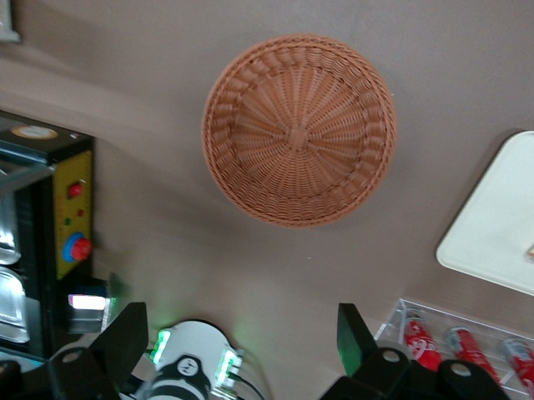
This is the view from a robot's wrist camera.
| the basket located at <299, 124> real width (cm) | 28.9 |
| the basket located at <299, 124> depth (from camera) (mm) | 529 |
